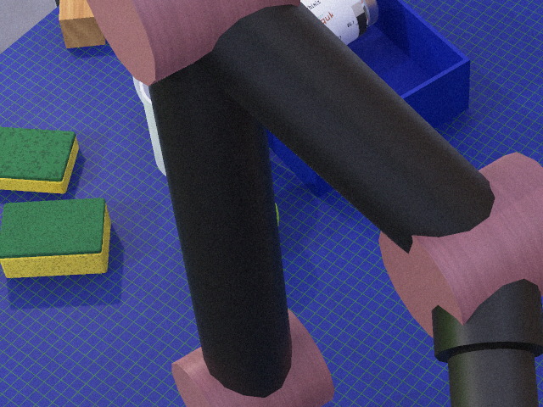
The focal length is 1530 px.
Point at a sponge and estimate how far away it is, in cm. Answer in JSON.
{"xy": [54, 237], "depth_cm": 152.2}
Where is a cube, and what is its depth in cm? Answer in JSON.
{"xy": [79, 25], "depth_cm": 171.6}
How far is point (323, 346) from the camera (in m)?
1.47
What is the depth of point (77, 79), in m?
1.71
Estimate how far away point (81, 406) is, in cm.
144.4
